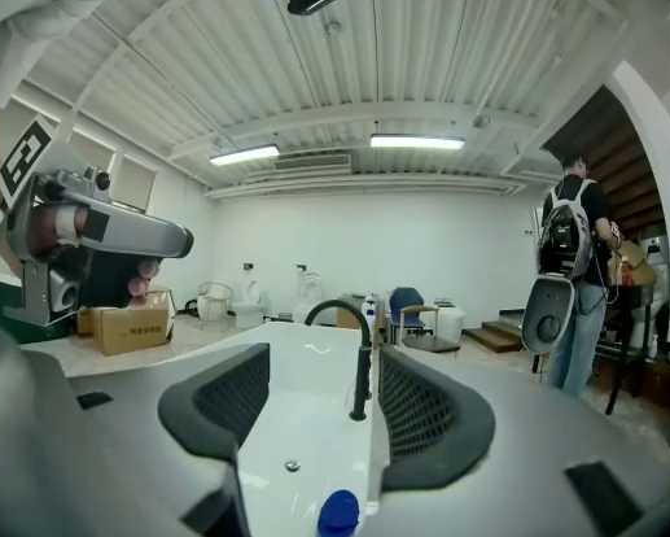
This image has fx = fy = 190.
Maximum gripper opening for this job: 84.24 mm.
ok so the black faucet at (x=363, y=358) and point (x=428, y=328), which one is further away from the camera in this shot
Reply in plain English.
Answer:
I think point (x=428, y=328).
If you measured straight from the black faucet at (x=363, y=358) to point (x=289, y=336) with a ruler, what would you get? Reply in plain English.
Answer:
Straight line: 96 cm.
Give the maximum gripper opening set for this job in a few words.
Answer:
84.24 mm
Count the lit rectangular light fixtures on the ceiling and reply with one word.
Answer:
Two
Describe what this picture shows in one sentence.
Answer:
A wide-angle view from a gripper over a white basin with a black faucet, in a white-walled room where a person wearing a backpack stands on the right and another gripper-like device is held on the left.
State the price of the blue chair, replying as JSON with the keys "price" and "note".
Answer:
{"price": null, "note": "The price of the blue chair can't be told from the photo."}
